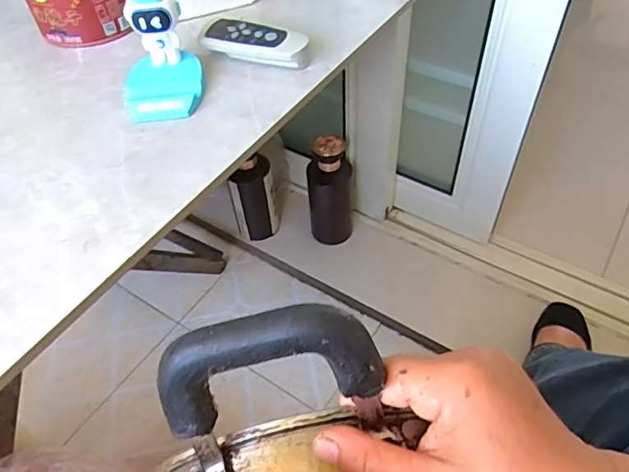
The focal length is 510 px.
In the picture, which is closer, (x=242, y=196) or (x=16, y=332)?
(x=16, y=332)

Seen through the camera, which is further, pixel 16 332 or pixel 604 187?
pixel 604 187

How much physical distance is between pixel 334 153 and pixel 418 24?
0.227m

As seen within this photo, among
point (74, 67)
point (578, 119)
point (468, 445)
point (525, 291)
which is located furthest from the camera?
point (578, 119)

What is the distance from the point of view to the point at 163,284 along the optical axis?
952 mm

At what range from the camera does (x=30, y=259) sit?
322 millimetres

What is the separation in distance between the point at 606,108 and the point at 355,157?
2.300 ft

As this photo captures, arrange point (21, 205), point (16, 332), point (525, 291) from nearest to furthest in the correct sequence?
point (16, 332) < point (21, 205) < point (525, 291)

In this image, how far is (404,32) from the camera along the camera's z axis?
71.0 centimetres

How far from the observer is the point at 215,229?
100.6 cm

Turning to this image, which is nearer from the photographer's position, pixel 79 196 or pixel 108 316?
pixel 79 196

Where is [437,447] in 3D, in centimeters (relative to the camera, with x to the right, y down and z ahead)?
(5.3, 9.1, 22.0)

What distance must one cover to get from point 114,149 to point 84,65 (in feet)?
0.446

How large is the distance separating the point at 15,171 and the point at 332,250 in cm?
64.6

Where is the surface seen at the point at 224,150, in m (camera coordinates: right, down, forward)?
(-0.066, -0.063, 0.378)

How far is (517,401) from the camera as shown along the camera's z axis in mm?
215

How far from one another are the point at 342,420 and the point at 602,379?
353 millimetres

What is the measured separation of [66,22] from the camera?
0.467 meters

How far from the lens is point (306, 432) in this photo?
9.74 inches

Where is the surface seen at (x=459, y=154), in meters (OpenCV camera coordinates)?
(0.237, -0.134, 0.837)

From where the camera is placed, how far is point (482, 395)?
209 mm

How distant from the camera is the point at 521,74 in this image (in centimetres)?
68.0

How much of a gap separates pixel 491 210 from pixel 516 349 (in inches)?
9.33
